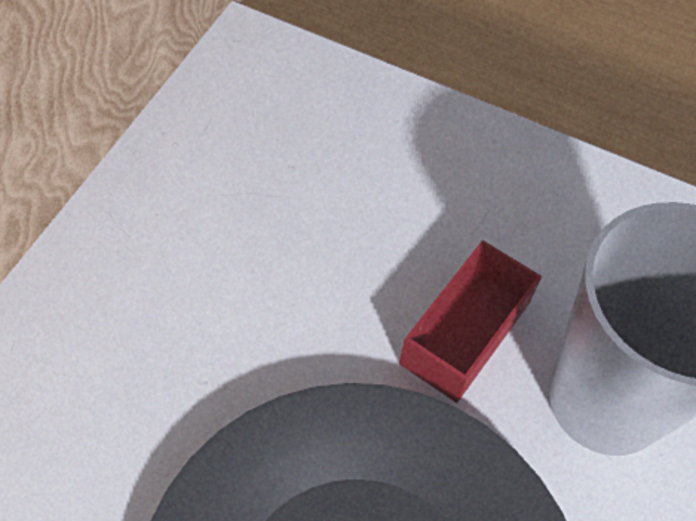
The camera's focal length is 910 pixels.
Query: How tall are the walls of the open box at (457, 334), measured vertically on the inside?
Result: 1.1 inches.
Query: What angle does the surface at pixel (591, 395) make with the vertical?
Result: 6 deg.
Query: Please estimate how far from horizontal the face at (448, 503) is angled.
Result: 22 deg.
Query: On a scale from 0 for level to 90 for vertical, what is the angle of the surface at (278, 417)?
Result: 22 deg.
